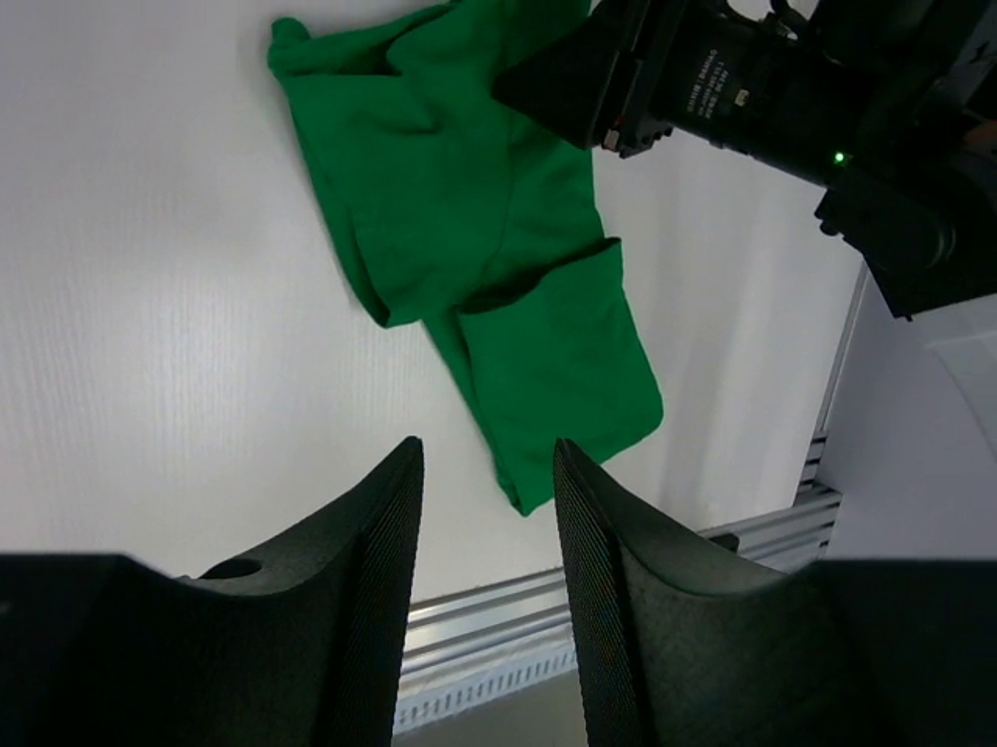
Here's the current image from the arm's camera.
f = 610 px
distance from fingertips to the green cloth at pixel (458, 209) (centimeters): 27
